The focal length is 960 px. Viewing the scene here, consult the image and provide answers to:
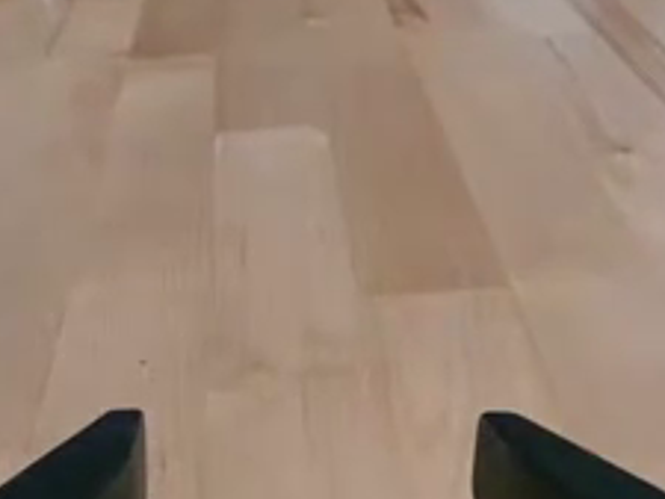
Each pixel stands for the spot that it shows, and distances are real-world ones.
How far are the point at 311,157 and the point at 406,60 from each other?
105 mm

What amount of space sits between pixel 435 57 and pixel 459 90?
38 millimetres

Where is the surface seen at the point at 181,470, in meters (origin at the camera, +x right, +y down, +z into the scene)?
(-0.039, 0.056, 0.239)

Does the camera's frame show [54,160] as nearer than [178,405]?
No

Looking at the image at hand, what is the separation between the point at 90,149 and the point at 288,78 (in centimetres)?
10.6

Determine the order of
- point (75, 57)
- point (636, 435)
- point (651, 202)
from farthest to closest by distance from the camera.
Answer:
1. point (75, 57)
2. point (651, 202)
3. point (636, 435)

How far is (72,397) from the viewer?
0.862 feet

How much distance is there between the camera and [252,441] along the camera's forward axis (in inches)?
9.74

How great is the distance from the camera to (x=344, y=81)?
0.446 meters

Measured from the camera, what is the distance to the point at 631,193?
0.350 metres

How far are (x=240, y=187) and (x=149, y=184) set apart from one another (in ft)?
0.119

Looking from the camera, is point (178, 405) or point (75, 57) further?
point (75, 57)

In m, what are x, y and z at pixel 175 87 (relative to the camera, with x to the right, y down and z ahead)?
(-0.075, -0.076, 0.448)

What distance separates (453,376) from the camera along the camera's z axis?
0.878 ft

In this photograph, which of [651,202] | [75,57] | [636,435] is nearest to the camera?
[636,435]

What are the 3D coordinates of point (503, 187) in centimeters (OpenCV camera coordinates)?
(6.0, -2.2, 35.7)

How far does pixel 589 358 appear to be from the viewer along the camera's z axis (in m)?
0.272

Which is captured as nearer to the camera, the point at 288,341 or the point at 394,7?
the point at 288,341

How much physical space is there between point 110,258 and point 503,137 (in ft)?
0.543

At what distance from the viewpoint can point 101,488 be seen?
0.264 ft

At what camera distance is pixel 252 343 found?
0.928 ft

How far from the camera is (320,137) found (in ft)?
1.308

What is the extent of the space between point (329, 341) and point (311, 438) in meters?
0.042
